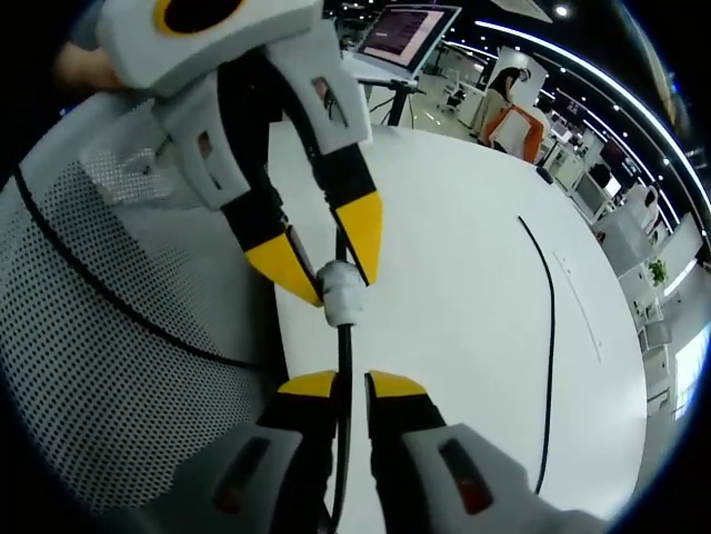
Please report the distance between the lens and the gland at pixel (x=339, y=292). 4.2 in
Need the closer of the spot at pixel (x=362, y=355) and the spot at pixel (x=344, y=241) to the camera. the spot at pixel (x=344, y=241)
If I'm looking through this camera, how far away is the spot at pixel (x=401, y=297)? 10.1 in
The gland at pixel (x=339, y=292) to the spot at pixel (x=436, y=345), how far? 6.8 in
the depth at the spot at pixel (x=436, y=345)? 9.2 in
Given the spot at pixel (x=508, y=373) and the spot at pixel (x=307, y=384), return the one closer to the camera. the spot at pixel (x=307, y=384)
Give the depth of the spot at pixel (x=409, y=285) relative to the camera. 10.5 in
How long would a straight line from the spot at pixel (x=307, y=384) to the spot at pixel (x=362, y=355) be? 5.2 in
